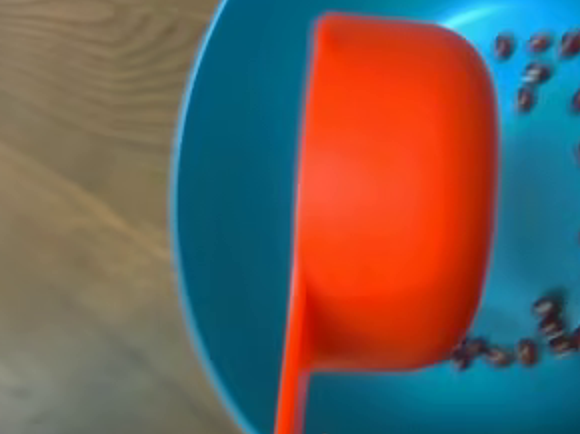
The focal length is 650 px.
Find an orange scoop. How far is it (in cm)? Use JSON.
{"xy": [397, 155], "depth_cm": 9.0}
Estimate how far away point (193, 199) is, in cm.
20.9
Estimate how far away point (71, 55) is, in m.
0.456
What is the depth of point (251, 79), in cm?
21.1
